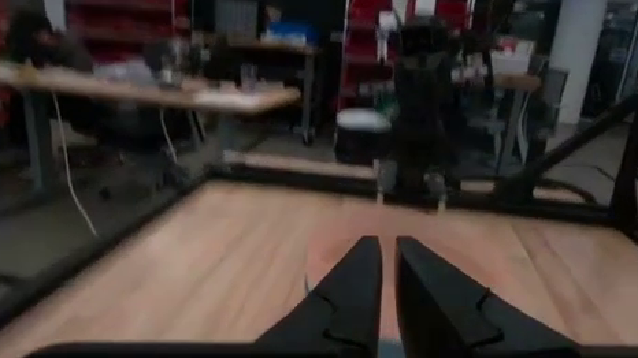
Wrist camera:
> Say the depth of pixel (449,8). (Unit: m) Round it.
about 4.05 metres
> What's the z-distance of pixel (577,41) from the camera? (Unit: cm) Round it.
about 430 centimetres
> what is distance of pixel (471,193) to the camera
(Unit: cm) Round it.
about 78 centimetres
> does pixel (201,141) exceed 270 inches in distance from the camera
no
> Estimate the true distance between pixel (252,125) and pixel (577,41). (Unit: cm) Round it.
about 338 centimetres
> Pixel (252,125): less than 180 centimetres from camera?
no
